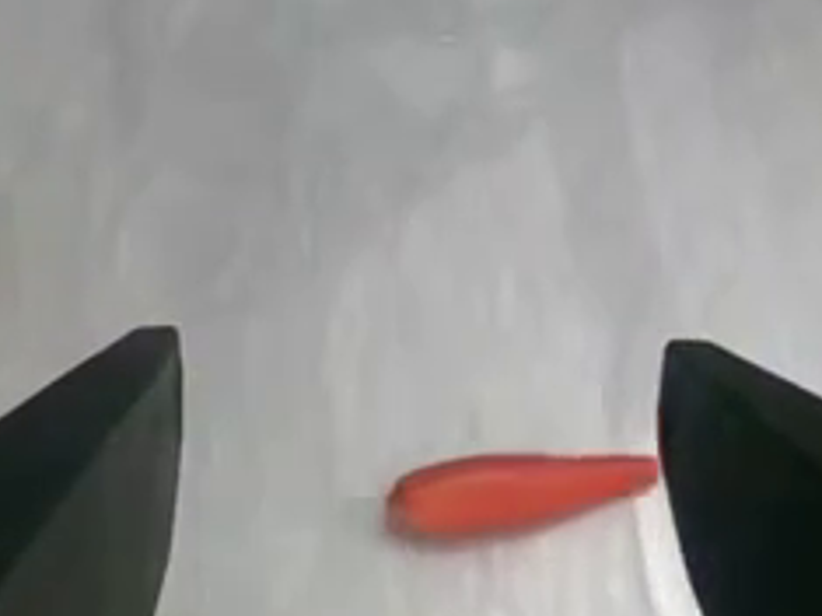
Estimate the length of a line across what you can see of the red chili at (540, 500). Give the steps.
Physical size ~ 5.4 cm
Edges: (386, 500), (627, 500)
Size in pixels = 627 - 386 = 241 px
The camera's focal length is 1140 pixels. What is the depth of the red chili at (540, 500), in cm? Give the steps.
Distance from the camera = focal length * physical size / size in pixels = 1140 * 5.4 / 241 = 25.5 cm
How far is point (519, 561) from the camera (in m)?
0.24
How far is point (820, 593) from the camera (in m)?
0.08
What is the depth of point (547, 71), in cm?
31.1
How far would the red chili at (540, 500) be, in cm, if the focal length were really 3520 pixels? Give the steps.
Distance from the camera = focal length * physical size / size in pixels = 3520 * 5.4 / 241 = 78.9 cm
